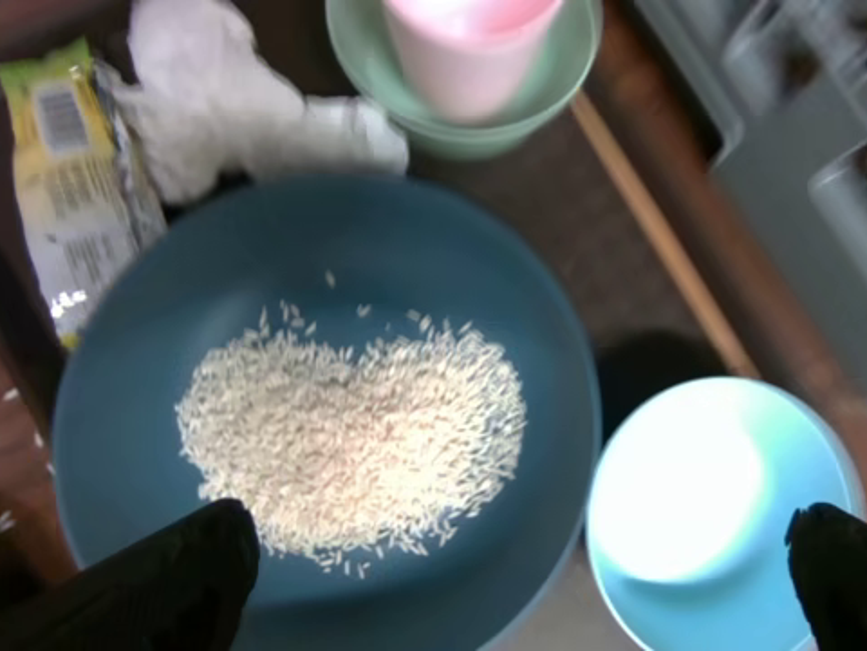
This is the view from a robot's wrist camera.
the green bowl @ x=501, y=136 distance from fingertips - 202 mm
camera range to the pink cup - 213 mm
shift to point the fingers at the pink cup - left by 19 mm, up by 71 mm
